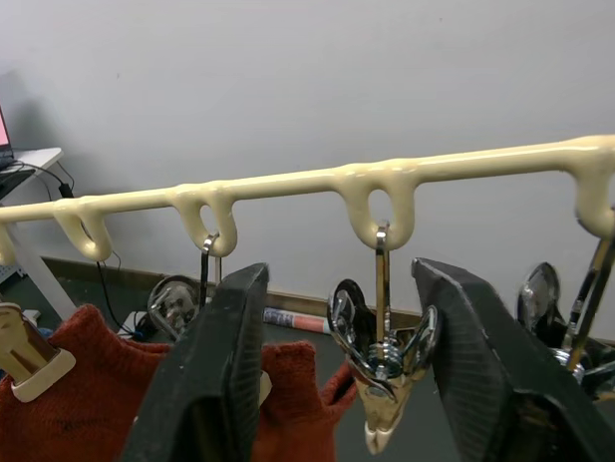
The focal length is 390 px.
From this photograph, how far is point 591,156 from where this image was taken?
0.274 feet

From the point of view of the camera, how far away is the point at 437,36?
702mm

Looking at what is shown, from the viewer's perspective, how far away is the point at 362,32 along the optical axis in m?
0.733

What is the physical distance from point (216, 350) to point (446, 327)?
4.8cm

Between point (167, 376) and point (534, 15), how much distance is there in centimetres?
79.5

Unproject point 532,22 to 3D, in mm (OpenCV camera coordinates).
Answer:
(376, -348, 643)

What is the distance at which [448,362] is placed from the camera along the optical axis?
80 millimetres

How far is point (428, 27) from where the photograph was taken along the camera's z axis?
699 mm

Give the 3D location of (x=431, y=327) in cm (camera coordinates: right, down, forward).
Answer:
(2.7, 2.1, 8.4)

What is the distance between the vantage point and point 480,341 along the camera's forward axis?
0.067m

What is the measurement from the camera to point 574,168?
0.090 meters

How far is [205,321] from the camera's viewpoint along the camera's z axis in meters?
0.071

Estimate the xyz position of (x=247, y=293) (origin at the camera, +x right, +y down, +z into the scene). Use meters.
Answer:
(-0.012, 0.013, 0.079)

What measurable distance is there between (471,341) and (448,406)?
18 millimetres

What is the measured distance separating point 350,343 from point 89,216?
99 millimetres

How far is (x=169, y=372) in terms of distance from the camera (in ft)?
0.205
